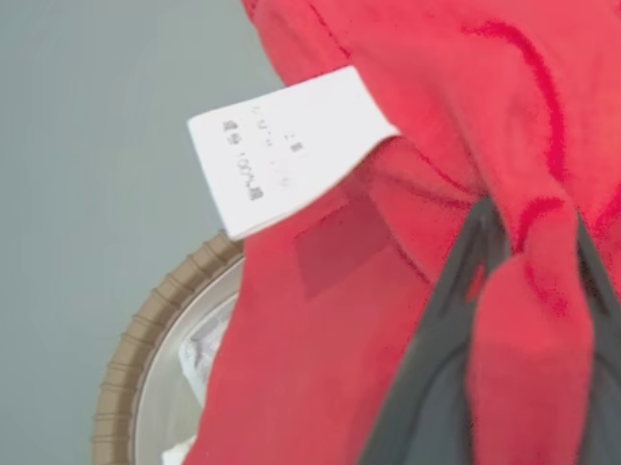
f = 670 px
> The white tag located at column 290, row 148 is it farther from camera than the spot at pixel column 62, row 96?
No.
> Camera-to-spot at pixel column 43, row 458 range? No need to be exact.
Its depth is about 16 inches.
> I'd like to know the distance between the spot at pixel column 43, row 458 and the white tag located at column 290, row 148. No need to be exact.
About 13 inches apart.
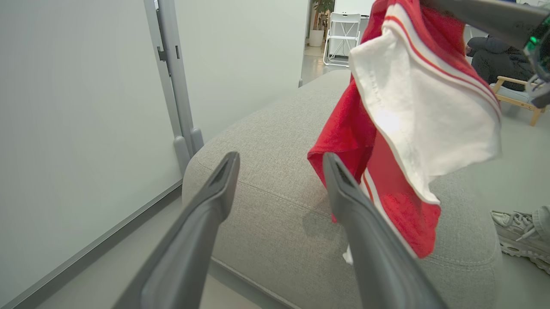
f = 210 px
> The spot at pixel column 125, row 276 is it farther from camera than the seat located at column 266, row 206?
Yes.
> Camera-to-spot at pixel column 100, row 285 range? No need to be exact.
Its depth is about 19 inches.
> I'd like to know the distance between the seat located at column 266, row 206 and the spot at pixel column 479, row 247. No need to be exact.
About 11 inches apart.
